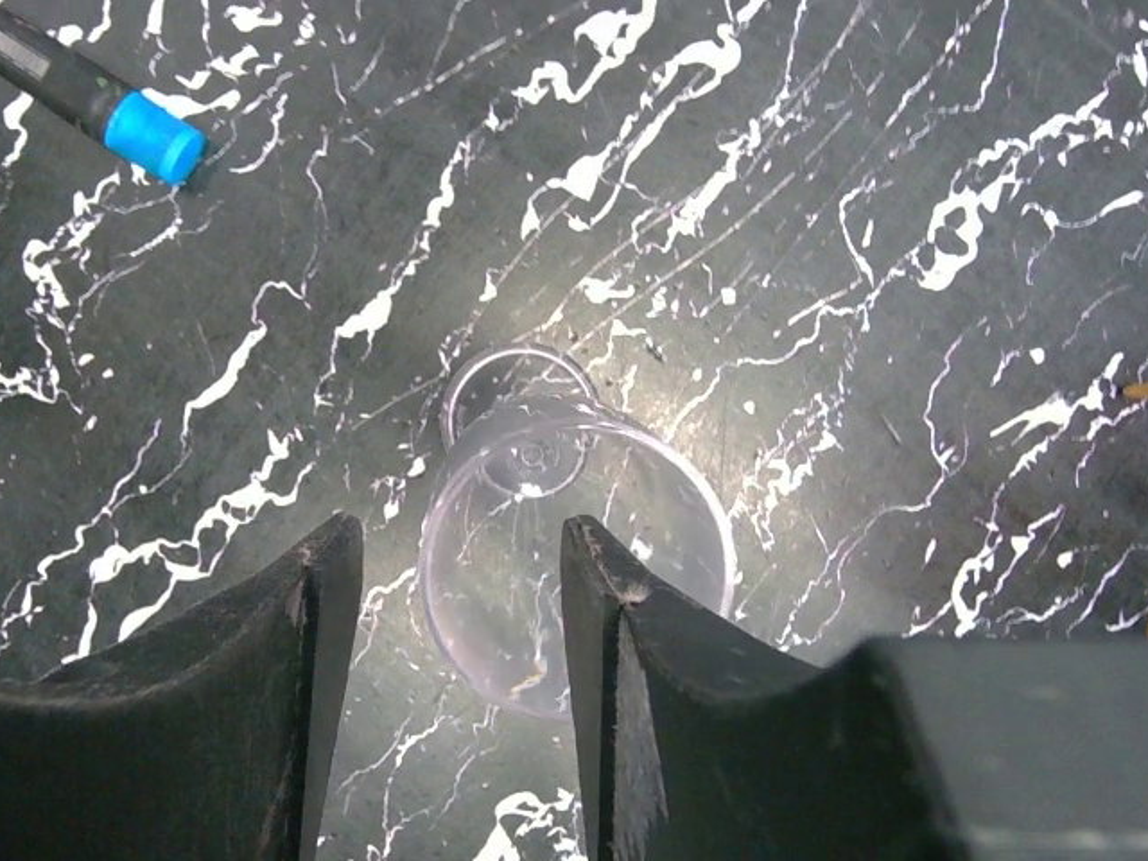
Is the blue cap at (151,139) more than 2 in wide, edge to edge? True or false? false
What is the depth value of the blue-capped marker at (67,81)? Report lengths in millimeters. 319 mm
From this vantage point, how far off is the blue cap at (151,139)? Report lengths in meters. 0.319 m
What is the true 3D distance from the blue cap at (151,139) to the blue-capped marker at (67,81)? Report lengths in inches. 1.7 in
